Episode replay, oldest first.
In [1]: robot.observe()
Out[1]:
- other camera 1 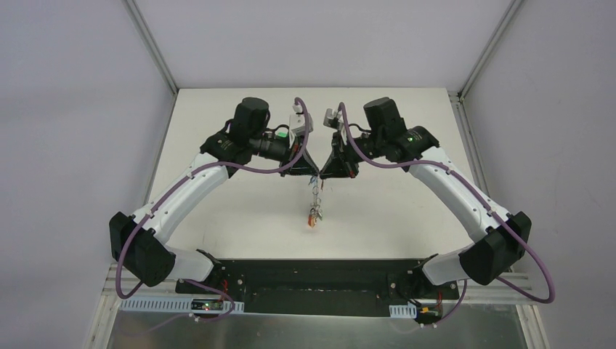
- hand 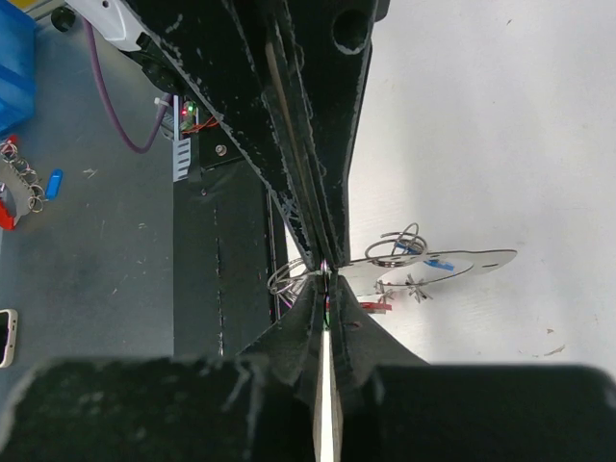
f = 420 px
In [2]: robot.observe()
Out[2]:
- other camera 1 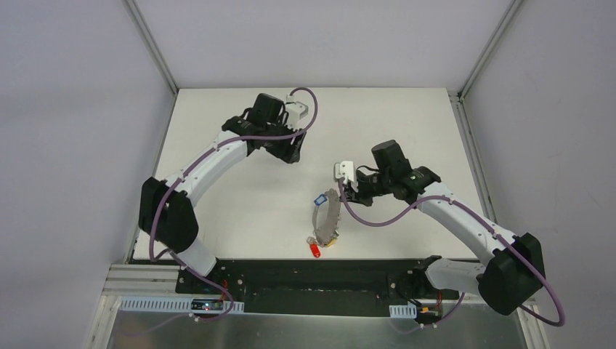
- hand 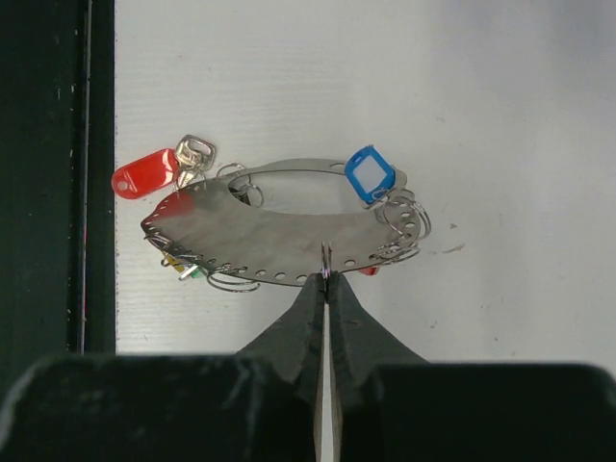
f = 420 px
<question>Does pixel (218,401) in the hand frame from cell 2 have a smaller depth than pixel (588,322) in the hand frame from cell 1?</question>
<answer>Yes.</answer>
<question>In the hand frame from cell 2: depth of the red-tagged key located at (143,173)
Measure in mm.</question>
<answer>285 millimetres.</answer>
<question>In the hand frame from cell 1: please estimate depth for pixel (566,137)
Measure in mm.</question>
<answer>362 millimetres.</answer>
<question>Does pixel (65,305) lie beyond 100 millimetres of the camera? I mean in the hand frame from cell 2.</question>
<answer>Yes.</answer>
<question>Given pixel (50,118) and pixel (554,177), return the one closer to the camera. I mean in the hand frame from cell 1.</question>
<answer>Pixel (554,177).</answer>
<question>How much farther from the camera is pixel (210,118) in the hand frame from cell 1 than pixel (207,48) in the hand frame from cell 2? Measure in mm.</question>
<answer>229 millimetres.</answer>
